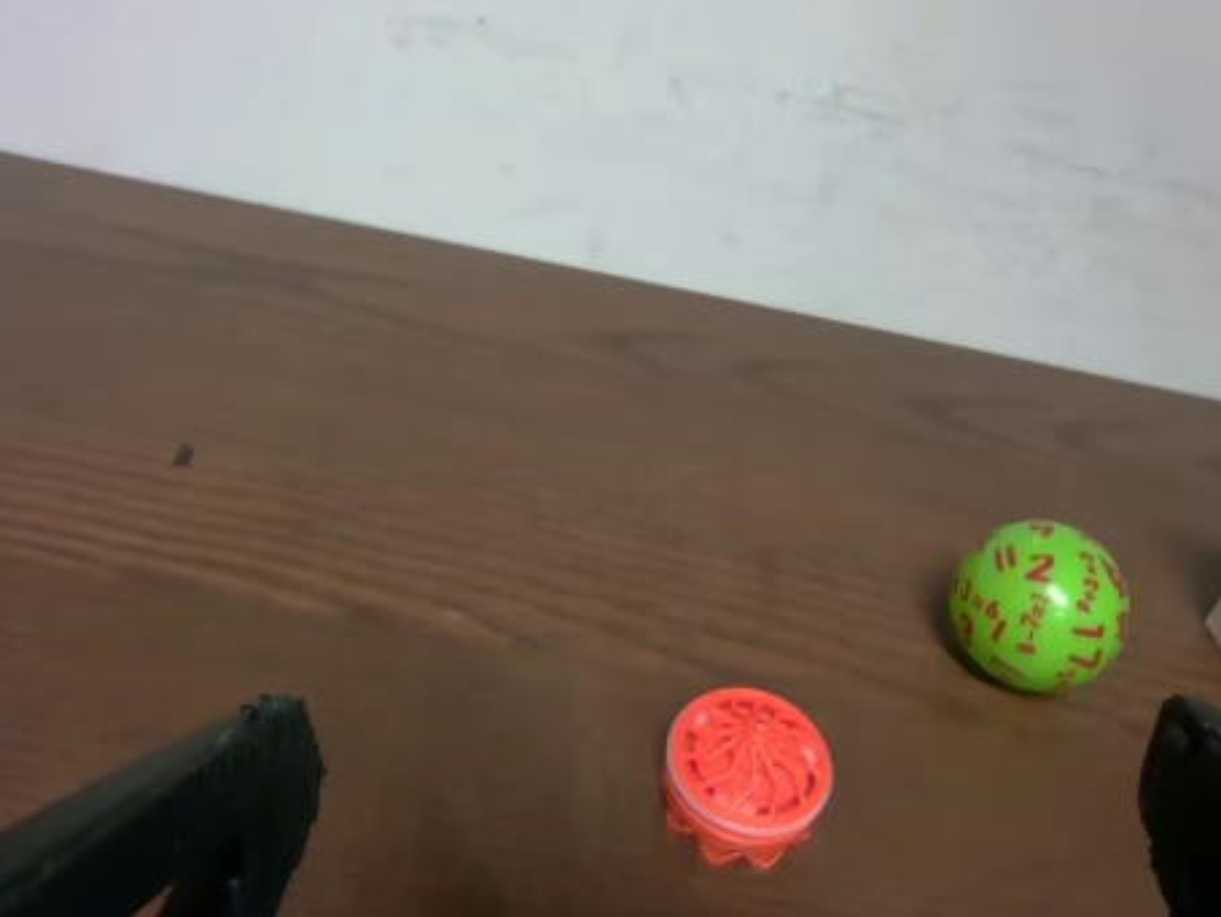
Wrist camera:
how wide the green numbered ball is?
Roughly 64 mm
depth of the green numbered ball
Roughly 316 mm
